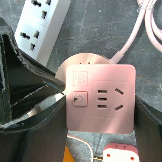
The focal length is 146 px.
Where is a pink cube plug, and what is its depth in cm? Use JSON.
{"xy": [109, 84], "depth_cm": 11.9}
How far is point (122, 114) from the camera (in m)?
0.121
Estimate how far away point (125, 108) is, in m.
0.120
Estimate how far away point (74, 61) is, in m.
0.202
